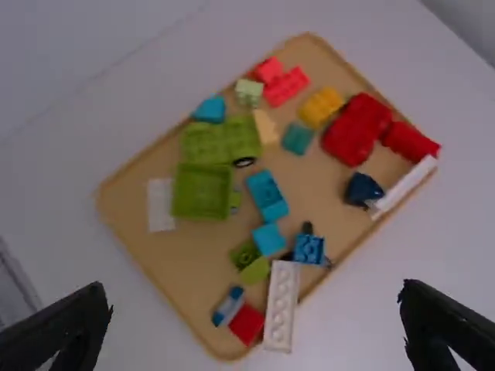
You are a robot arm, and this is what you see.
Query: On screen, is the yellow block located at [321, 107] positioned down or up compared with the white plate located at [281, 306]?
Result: up
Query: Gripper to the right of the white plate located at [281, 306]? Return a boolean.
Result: false
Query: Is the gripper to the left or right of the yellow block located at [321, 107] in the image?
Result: left
